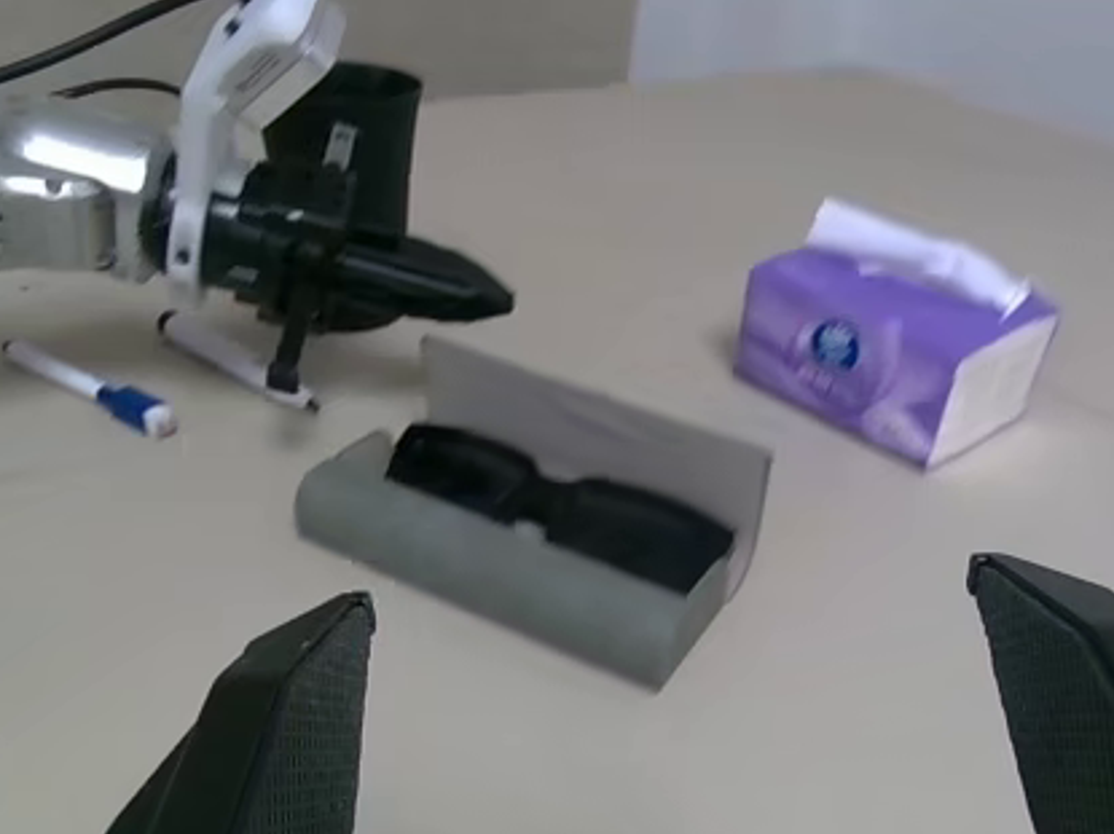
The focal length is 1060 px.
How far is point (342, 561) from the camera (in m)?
0.397
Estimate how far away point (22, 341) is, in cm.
51.4
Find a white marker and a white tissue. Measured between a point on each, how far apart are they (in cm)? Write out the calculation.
White marker: at (189, 333), depth ≈ 51.5 cm
White tissue: at (844, 226), depth ≈ 51.1 cm
Offset across the image ≈ 32.4 cm
Depth offset = 51.5 − 51.1 = 0.4 cm
Total distance = √(offset across the image² + depth offset²) = √(32.4² + 0.4²) = 32.4 cm
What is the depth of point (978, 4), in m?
1.197
